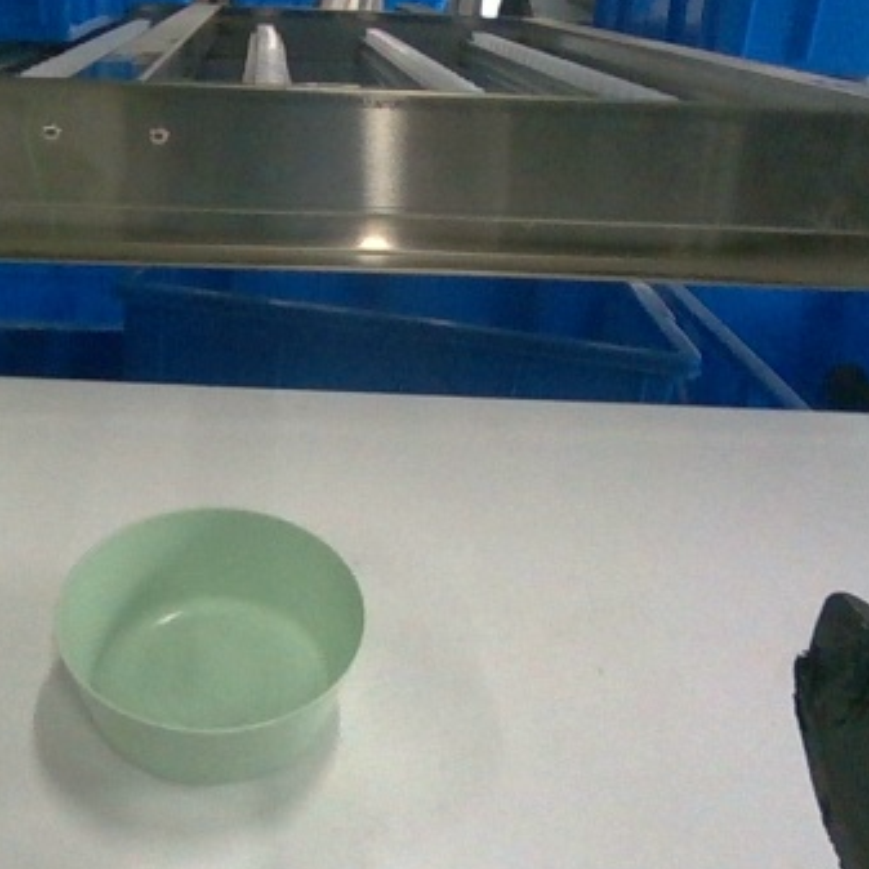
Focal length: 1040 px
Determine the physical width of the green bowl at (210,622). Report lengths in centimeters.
11.8
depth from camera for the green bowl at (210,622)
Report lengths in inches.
17.6
